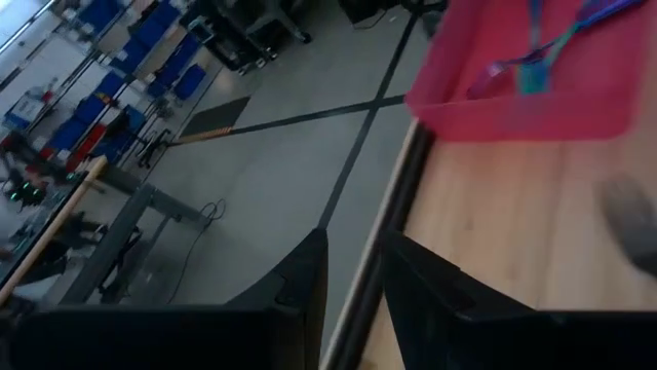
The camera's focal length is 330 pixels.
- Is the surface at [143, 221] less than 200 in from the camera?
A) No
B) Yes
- B
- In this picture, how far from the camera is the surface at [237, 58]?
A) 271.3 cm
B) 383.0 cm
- B
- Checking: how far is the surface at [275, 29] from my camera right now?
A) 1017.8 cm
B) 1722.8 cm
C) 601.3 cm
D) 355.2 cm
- D
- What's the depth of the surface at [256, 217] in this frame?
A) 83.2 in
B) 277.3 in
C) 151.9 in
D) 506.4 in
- A
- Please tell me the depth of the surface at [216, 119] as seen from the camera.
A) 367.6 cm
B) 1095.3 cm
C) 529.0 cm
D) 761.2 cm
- A
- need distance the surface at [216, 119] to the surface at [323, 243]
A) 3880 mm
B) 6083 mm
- A
